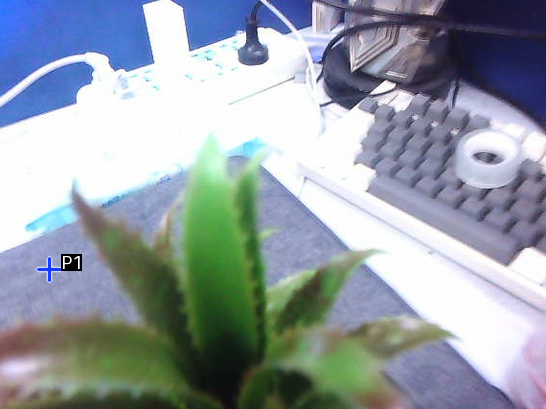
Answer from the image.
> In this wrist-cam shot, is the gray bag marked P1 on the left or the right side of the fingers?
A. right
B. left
B
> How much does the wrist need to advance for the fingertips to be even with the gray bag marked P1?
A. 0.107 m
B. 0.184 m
B
